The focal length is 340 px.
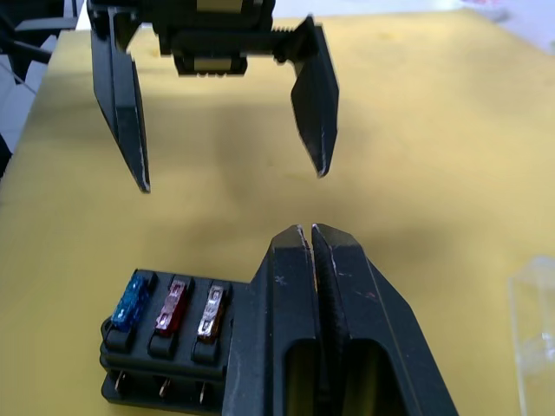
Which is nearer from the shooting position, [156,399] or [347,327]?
[347,327]

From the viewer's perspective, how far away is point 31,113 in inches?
9.46

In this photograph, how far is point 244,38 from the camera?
0.518ft

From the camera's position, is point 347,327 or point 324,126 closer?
point 347,327

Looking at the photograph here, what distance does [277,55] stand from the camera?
6.71 inches

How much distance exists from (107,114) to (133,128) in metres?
0.011

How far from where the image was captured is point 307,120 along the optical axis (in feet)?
0.513

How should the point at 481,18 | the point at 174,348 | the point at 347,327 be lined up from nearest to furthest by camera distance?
the point at 347,327 → the point at 174,348 → the point at 481,18

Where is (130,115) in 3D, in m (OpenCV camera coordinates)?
(-0.055, -0.033, 0.124)

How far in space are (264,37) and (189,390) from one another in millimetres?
155

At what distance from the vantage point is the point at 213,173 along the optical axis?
206 mm

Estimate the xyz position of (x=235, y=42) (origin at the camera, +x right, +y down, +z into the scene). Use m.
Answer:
(-0.021, -0.077, 0.158)

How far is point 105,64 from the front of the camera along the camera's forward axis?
0.128 m

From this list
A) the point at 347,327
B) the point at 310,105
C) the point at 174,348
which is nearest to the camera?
the point at 347,327

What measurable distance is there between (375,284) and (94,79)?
124mm

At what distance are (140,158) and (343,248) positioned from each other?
0.084m

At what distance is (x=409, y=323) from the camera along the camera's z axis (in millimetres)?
63

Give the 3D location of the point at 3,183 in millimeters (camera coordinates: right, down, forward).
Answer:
(-162, -13, 196)

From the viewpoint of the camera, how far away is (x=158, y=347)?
11.2cm

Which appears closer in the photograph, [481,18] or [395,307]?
[395,307]

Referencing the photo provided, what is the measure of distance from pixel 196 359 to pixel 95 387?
0.052 m

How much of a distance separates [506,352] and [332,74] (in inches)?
5.54

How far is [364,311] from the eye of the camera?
0.062 m
